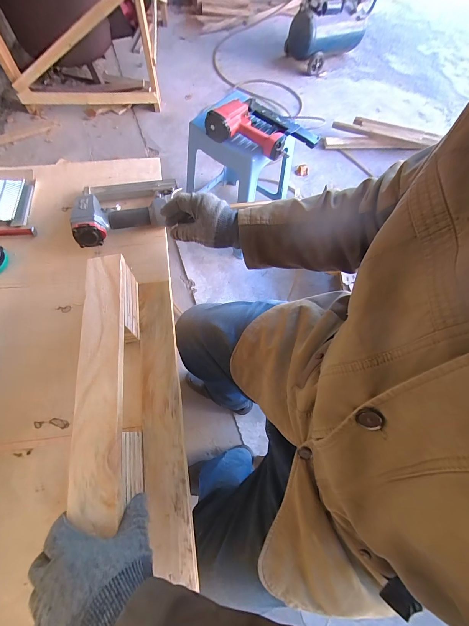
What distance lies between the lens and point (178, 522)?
0.362 meters

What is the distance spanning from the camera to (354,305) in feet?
0.819

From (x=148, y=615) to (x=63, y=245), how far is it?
602mm

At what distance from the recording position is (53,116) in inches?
54.56

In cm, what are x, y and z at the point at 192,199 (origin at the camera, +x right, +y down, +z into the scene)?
(-6.9, -18.4, 43.7)

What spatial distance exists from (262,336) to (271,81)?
171.3 centimetres

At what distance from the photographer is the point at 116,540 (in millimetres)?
263

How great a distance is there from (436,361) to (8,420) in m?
0.576

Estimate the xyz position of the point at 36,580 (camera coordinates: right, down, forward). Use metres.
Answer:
(-0.193, 0.261, 0.243)

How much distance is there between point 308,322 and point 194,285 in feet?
2.589

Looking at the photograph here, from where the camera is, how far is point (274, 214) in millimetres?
431

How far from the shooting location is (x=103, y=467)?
0.303 metres

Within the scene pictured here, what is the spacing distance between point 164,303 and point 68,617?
40.4cm

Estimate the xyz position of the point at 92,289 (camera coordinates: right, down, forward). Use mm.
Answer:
(-220, -36, 403)

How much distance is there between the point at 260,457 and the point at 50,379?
0.734 m

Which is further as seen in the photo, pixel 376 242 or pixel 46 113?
pixel 46 113

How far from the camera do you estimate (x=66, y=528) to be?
0.268 m

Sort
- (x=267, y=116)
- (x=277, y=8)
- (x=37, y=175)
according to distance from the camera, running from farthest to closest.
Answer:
(x=277, y=8)
(x=267, y=116)
(x=37, y=175)

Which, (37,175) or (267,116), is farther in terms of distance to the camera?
(267,116)

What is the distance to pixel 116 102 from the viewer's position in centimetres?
139.4

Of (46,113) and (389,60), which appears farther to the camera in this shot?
(389,60)

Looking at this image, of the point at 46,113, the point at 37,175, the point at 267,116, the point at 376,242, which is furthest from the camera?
the point at 46,113

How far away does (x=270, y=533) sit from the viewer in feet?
1.301
